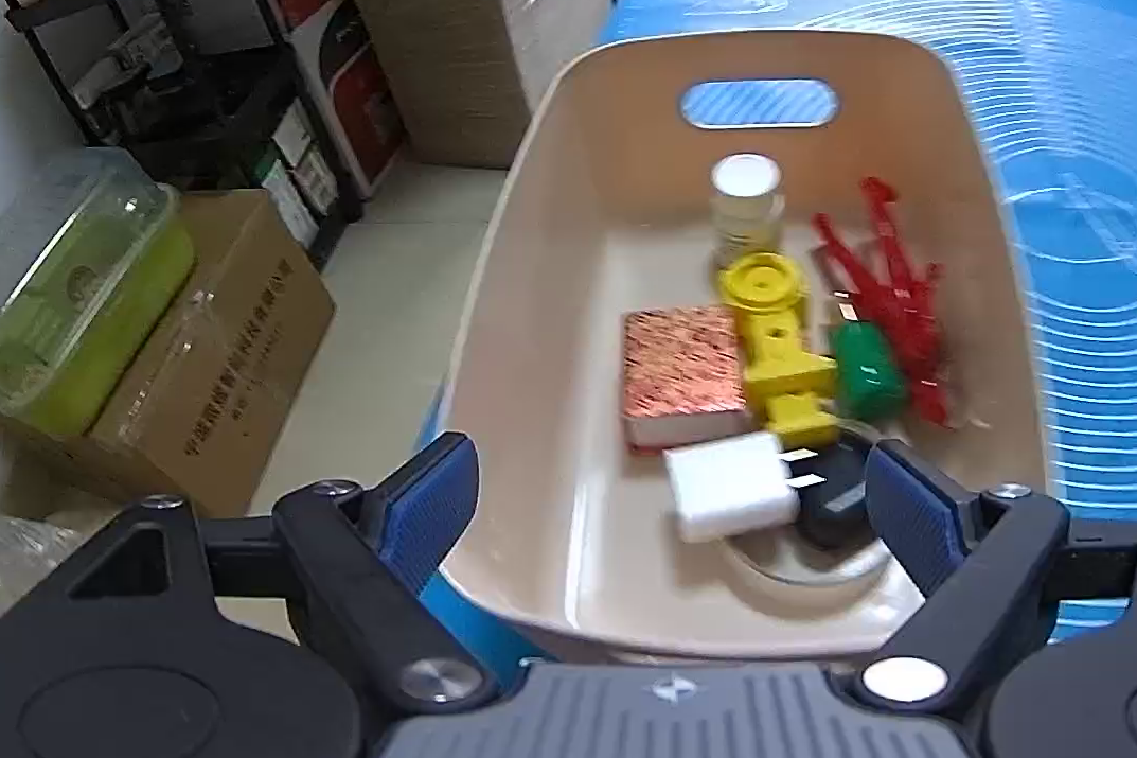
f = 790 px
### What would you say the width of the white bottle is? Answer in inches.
Approximately 1.4 inches

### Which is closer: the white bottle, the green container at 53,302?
The white bottle

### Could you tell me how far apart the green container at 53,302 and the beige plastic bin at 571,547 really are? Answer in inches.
Approximately 28.4 inches

